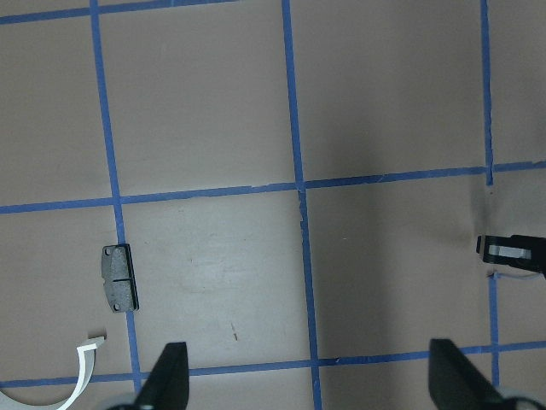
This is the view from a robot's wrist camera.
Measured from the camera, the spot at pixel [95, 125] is 506 millimetres away.
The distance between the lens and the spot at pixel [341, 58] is 496 millimetres.
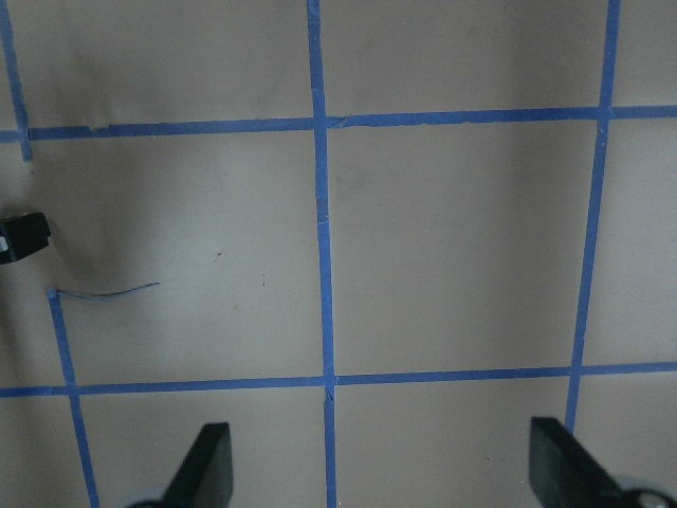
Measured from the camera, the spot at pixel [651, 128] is 417 millimetres away.
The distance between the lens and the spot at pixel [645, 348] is 473 millimetres.
